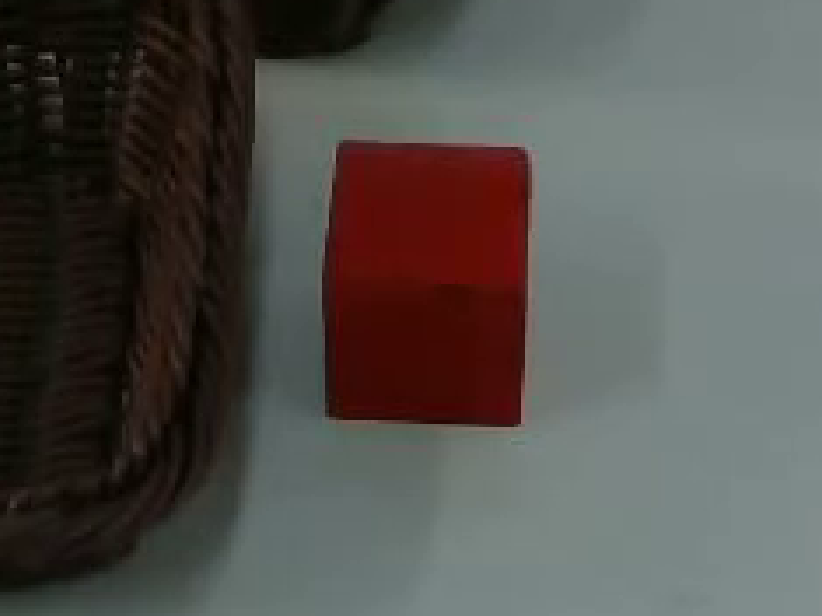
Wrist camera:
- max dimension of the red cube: 7 cm
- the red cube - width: 5 cm
